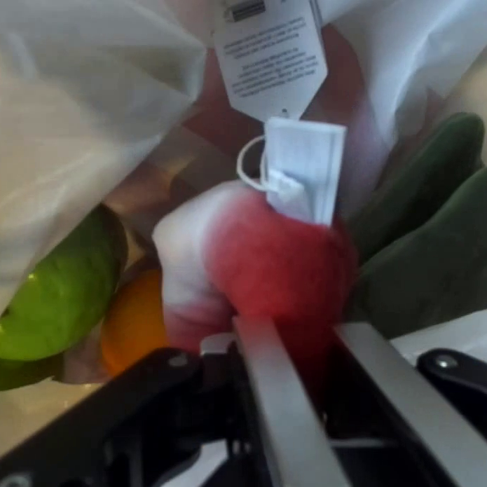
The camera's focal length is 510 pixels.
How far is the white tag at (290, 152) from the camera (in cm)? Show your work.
Physical size ~ 2.4 cm
Edge pixels: (281, 214), (296, 119)
Size in pixels = sqrt((296 - 281)**2 + (214 - 119)**2) = 96 px
Depth = focal length * physical size / size in pixels = 510 * 2.4 / 96 = 12.8 cm
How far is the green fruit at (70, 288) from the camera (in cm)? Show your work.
Physical size ~ 7.4 cm
Edge pixels: (14, 360), (120, 226)
Size in pixels = sqrt((120 - 14)**2 + (360 - 226)**2) = 171 px
Depth = focal length * physical size / size in pixels = 510 * 7.4 / 171 = 22.1 cm
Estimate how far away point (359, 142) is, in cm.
19.8
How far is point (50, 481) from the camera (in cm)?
8.0
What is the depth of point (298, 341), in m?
0.128
